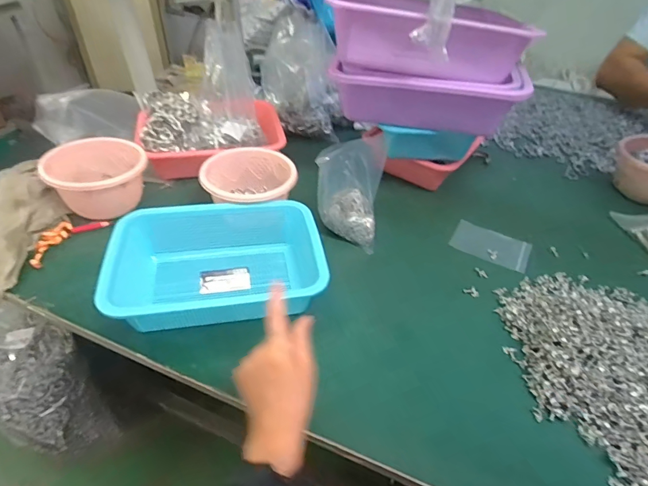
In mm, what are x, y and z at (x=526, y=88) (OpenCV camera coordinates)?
(288, -220, 566)

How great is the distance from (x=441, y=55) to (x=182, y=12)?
7.390 ft

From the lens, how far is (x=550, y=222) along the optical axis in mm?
792

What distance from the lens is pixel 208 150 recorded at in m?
0.692

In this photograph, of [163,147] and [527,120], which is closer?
[163,147]

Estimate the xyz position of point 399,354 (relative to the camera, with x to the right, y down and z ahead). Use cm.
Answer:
(10.0, 14.7, 52.3)

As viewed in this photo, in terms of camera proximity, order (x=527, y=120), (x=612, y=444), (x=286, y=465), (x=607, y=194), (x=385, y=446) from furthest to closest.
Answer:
1. (x=527, y=120)
2. (x=607, y=194)
3. (x=385, y=446)
4. (x=612, y=444)
5. (x=286, y=465)

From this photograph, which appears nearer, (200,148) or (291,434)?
(291,434)

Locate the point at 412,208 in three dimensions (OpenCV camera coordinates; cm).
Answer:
(15.7, -6.1, 70.6)

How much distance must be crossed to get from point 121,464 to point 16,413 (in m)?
0.290

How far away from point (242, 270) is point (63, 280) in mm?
241

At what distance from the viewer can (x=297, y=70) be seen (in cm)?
81.0

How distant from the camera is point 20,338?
34.43 inches

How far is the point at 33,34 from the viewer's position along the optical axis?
156.4 cm

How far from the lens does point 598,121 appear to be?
1.036 m

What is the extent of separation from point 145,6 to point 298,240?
6.816 feet

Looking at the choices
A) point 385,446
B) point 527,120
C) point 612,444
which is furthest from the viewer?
point 527,120

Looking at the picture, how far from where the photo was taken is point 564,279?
0.603 metres

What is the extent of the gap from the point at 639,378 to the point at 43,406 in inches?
40.57

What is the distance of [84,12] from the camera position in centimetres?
192.4

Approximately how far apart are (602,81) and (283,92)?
3.083ft

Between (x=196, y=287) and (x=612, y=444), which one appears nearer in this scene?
(x=612, y=444)

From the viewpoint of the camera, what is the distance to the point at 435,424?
49.6 centimetres
